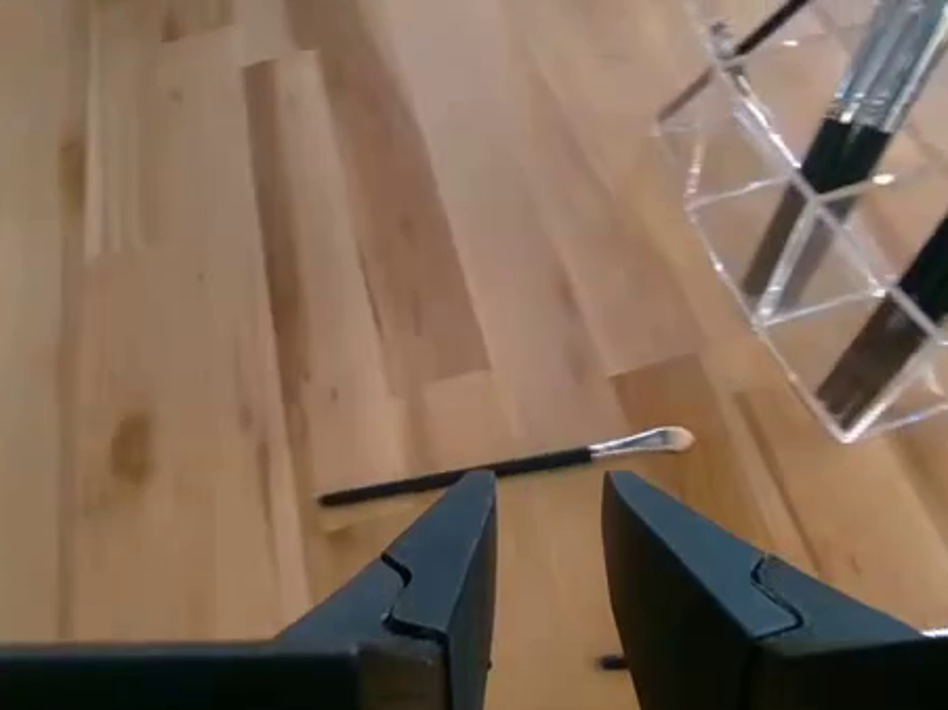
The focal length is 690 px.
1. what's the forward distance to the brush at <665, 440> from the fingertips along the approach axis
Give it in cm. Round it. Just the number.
14
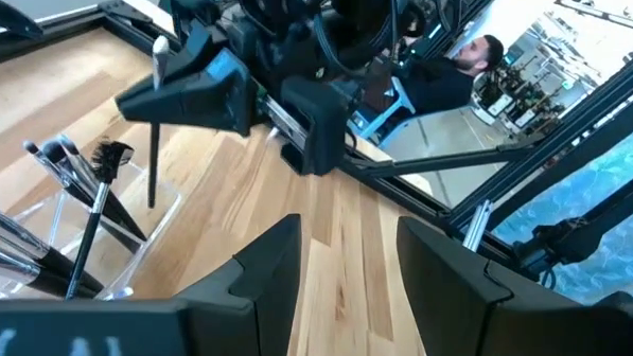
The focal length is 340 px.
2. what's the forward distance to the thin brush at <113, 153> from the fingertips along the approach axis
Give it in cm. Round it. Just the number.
12
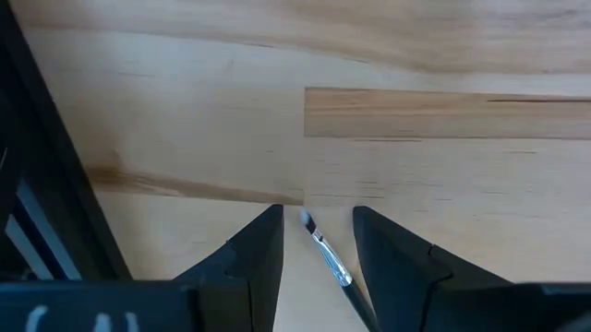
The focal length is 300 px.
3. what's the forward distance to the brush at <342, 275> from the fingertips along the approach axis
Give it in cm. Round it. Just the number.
1
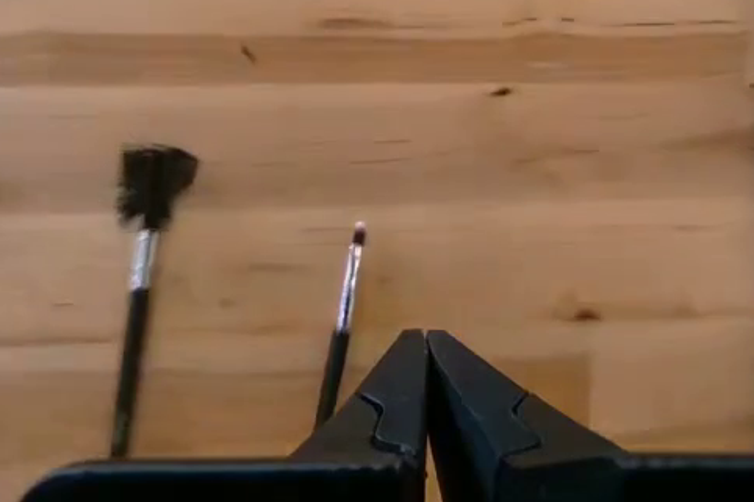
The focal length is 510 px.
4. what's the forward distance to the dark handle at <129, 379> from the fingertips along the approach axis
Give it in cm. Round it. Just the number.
6
